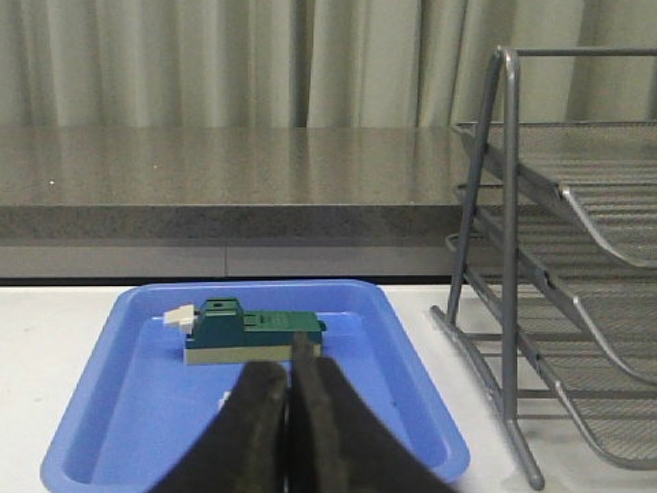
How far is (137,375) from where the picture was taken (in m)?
0.553

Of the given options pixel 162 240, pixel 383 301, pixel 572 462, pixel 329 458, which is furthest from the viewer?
pixel 162 240

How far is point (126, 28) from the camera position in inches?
47.00

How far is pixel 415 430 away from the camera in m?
0.473

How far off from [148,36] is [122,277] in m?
0.613

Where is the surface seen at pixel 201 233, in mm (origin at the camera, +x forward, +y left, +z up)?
(737, 140, 14)

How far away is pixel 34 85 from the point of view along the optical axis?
4.154 feet

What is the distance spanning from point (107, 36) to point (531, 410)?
3.400 ft

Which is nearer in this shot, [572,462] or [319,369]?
[319,369]

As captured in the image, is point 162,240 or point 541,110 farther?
point 541,110

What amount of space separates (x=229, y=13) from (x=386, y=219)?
0.648 meters

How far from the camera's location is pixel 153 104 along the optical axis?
4.084 feet

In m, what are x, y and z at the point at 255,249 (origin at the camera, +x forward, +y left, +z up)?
(0.751, 0.082, -0.004)

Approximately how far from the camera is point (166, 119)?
127.5 cm

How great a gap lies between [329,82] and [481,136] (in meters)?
0.770

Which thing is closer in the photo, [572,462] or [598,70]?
[572,462]

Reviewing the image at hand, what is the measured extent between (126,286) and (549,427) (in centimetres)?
46.2

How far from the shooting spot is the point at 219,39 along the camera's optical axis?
120.3cm

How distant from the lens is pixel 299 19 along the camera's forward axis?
4.023 ft

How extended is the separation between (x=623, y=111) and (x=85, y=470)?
124.3 centimetres

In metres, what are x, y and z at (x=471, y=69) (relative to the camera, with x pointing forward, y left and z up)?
(1.275, -0.265, 0.330)

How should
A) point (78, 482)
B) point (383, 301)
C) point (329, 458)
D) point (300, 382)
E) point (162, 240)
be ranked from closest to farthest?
point (329, 458), point (300, 382), point (78, 482), point (383, 301), point (162, 240)

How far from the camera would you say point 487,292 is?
1.796 ft
